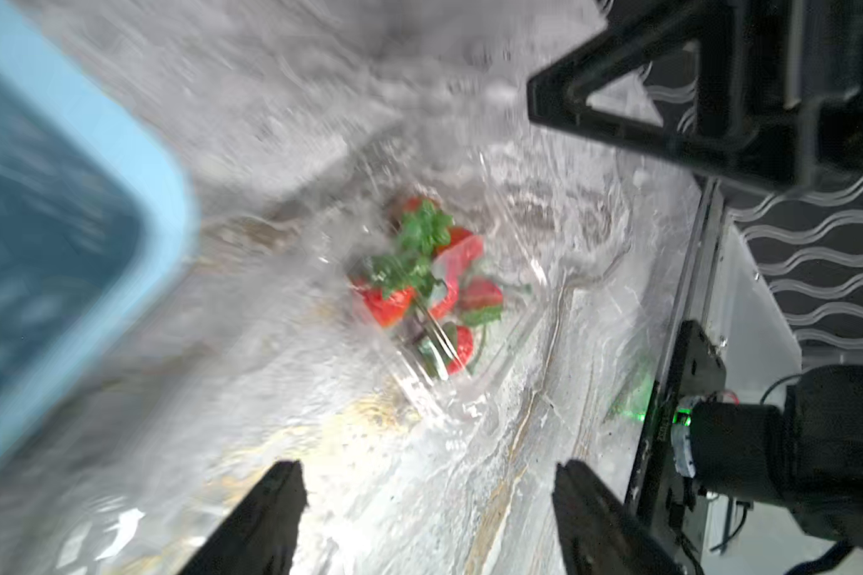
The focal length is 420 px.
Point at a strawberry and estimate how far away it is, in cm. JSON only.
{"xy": [482, 300], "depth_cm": 23.7}
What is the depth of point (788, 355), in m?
0.55
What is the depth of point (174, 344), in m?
0.15
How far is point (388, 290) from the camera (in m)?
0.20
